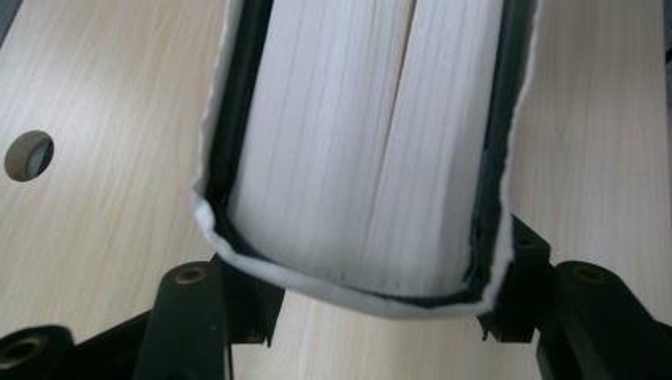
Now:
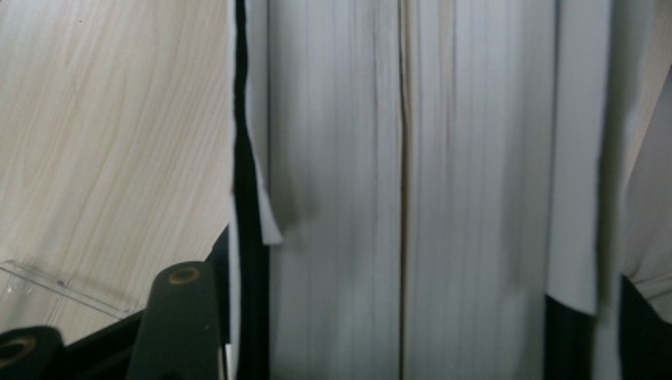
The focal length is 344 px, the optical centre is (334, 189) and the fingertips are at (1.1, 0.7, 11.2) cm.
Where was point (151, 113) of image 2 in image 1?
[178, 242]
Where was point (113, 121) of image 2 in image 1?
[143, 255]
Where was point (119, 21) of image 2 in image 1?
[146, 164]
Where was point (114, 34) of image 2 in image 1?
[142, 176]
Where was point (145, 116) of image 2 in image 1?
[172, 246]
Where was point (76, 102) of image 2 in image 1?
[109, 243]
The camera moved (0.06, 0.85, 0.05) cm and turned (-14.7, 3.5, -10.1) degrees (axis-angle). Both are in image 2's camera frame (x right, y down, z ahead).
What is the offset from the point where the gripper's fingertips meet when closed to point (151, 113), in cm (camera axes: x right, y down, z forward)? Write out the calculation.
In image 1: (178, 242)
Lens distortion: small, but there's too little parallax to triangulate reliably
Depth ≈ 26.0 cm
Right of the camera ≈ -14.0 cm
Down from the camera ≈ -5.8 cm
Offset = (right, down, depth) − fingertips = (-14.0, -5.8, 26.0) − (1.1, 0.7, 11.2) = (-15.1, -6.5, 14.8) cm
Would the fingertips close on that exact spot? no
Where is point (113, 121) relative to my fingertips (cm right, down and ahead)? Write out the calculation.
In image 1: (143, 255)
Lens distortion: small, but there's too little parallax to triangulate reliably
Depth ≈ 26.1 cm
Right of the camera ≈ -17.0 cm
Down from the camera ≈ -5.2 cm
Offset = (right, down, depth) − fingertips = (-17.0, -5.2, 26.1) − (1.1, 0.7, 11.2) = (-18.1, -5.9, 14.9) cm
Would the fingertips close on that exact spot? no
